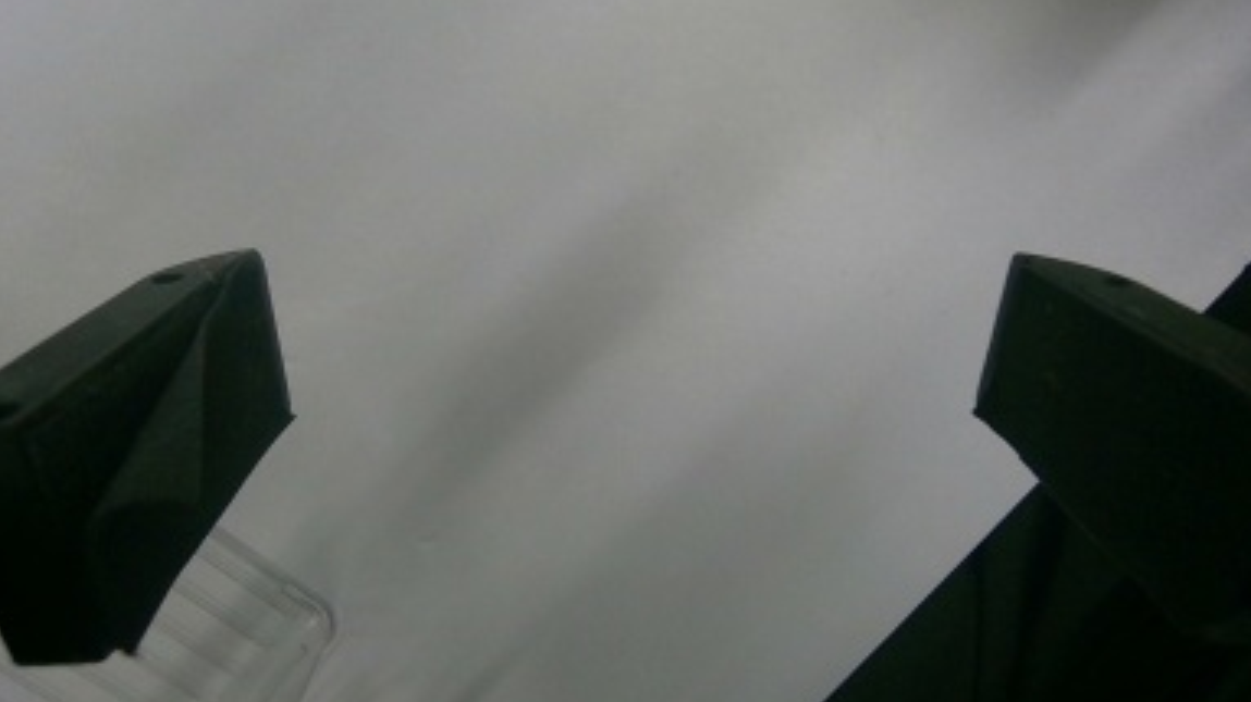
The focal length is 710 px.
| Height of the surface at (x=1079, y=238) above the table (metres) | 0.00 |
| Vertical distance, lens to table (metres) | 0.17 |
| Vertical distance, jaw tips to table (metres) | 0.07 |
